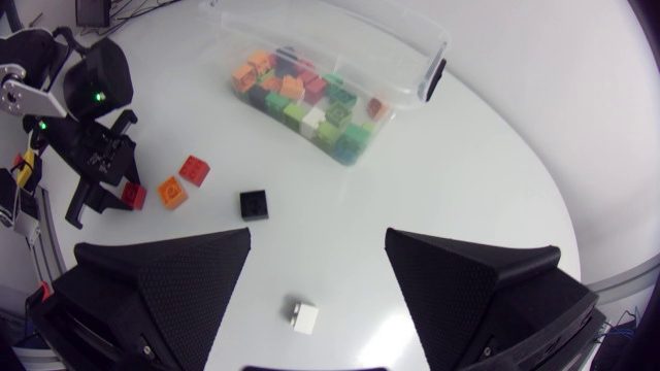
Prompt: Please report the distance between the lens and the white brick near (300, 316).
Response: around 210 millimeters

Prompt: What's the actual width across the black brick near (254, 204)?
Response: around 32 millimeters

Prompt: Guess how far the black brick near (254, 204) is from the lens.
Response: around 270 millimeters

